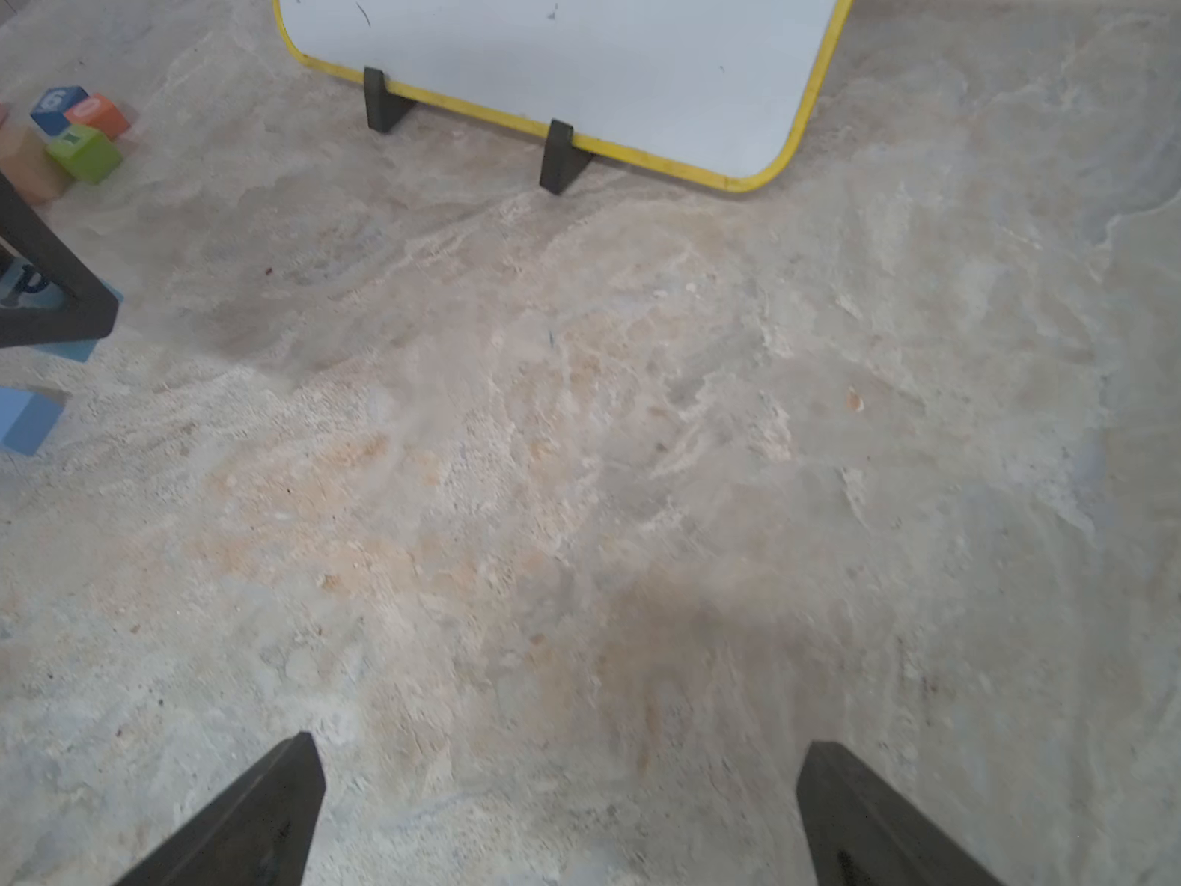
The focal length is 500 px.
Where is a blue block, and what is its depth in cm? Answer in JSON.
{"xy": [13, 419], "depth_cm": 26.0}
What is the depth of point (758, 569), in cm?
20.2
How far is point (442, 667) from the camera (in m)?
0.20
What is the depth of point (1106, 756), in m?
0.17
